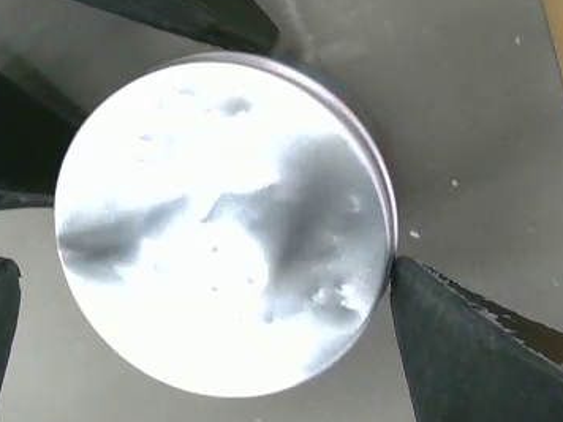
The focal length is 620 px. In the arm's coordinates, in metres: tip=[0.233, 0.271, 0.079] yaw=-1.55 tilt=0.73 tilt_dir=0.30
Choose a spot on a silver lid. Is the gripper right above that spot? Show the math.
Silver lid: pixel (225, 207)
Where the gripper would land: (204, 274)
Error right in the picture ≈ 0.005 m
Error up in the picture ≈ 0.017 m
Picture right, in the arm's axes = (cos(yaw), sin(yaw)) = (cos(-1.55), sin(-1.55)) = (0.021, -1.000)
Picture up, in the arm's axes = (-sin(yaw), cos(yaw)) = (1.000, 0.021)
Move = error right * picture right + error up * picture up = 0.005 * (0.021, -1.000) + 0.017 * (1.000, 0.021) = (0.017, -0.005) m
Target = tip + move = (0.233, 0.271) + (0.017, -0.005) = (0.250, 0.266) m
Length of the move = sqrt(0.017^2 + (-0.005)^2) = 0.018 m
Lined up (within 0.02 m)? 0.018 < 0.02, so yes
